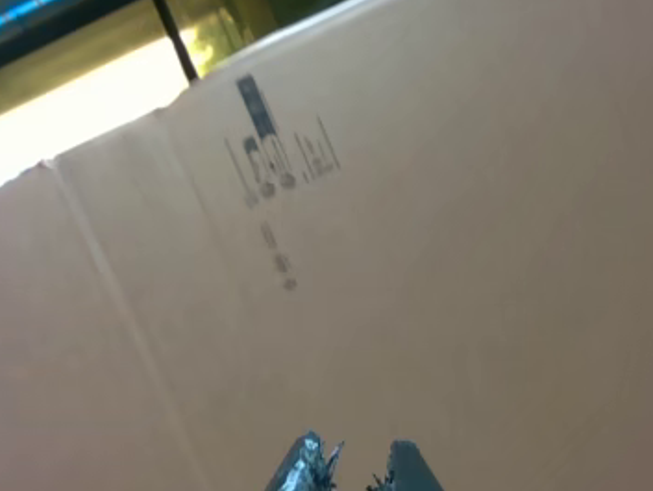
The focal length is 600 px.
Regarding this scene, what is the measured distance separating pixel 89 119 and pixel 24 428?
2.601 m

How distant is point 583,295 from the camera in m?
0.609

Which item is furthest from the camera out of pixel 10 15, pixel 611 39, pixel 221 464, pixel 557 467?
pixel 10 15

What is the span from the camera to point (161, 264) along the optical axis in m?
0.704

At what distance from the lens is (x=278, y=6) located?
112.31 inches

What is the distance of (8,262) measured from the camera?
2.435 feet

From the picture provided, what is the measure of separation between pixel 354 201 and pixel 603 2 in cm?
32.0

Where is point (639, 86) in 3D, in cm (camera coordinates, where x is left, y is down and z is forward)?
(-31.1, -15.9, 57.6)

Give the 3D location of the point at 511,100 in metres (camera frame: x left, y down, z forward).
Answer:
(-0.191, -0.149, 0.607)

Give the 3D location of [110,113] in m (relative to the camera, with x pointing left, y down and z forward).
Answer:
(1.067, -0.652, 3.053)

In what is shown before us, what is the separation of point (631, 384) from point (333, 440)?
1.070 feet

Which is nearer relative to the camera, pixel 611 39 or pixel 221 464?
pixel 611 39

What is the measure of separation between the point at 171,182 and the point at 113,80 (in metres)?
2.597

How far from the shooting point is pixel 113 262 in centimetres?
71.5

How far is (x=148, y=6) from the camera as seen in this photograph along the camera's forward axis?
9.680 ft

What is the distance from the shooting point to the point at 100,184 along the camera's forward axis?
711 mm

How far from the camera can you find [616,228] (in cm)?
59.6

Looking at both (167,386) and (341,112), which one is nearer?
(341,112)

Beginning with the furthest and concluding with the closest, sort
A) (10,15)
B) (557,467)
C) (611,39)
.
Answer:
(10,15) > (557,467) > (611,39)

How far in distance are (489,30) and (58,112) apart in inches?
115.58

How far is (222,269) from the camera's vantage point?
2.266 ft

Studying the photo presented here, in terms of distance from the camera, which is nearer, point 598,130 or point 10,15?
point 598,130

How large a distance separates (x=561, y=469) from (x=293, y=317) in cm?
33.5
